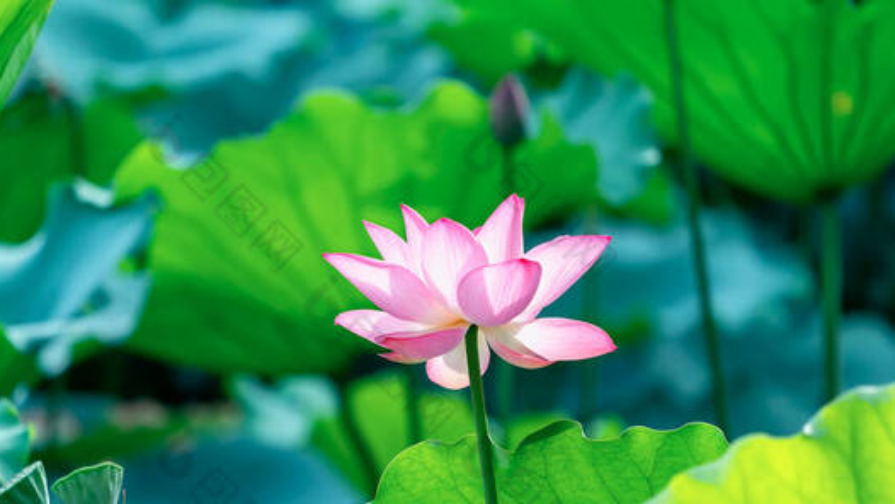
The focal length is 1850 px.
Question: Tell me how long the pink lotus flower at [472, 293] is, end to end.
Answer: 0.21 meters

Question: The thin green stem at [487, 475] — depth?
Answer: 1.30 meters

